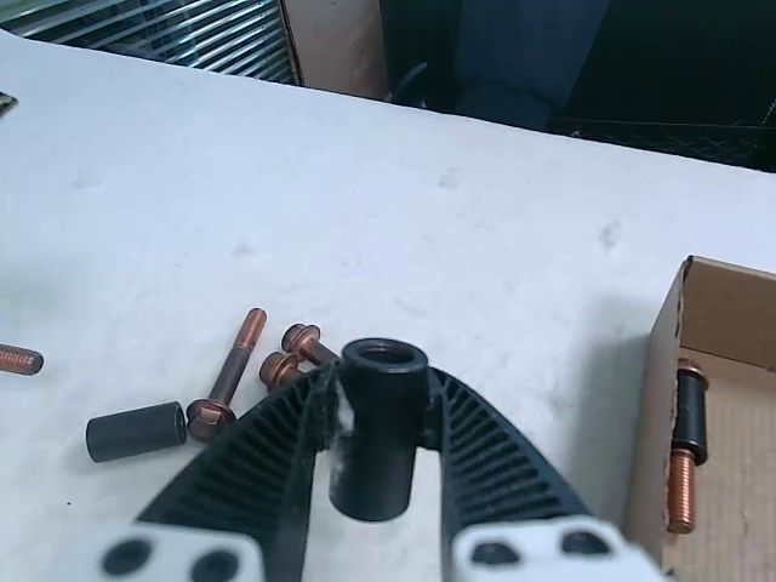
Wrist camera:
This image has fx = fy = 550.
Jaw opening for the black sleeve? In millimeters, please.
About 20 millimetres
What's the overall length of the black sleeve? In millimeters, please.
About 44 millimetres
